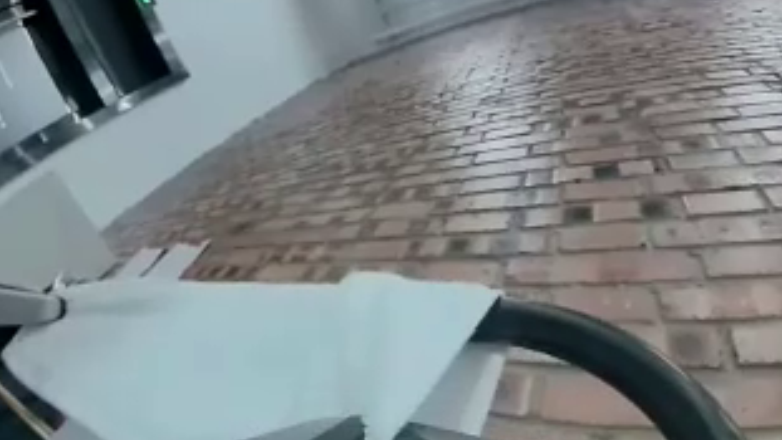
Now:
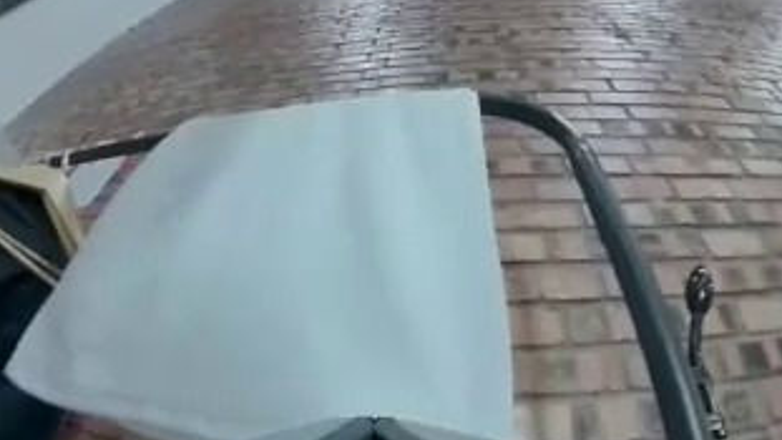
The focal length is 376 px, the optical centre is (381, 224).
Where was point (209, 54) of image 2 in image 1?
[304, 149]
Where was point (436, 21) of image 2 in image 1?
[543, 97]
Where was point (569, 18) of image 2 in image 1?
[715, 74]
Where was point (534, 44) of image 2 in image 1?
[673, 115]
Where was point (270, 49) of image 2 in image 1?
[358, 143]
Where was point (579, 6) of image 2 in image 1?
[725, 55]
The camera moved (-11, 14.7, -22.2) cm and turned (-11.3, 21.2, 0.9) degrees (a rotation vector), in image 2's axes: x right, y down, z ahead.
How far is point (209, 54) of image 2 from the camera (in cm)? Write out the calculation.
Same point in image 1: (304, 149)
Lens distortion: too large to triangulate
Estimated depth: about 137.2 cm
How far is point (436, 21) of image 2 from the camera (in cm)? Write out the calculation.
Same point in image 1: (543, 97)
Lens distortion: too large to triangulate
Estimated depth: about 120.1 cm
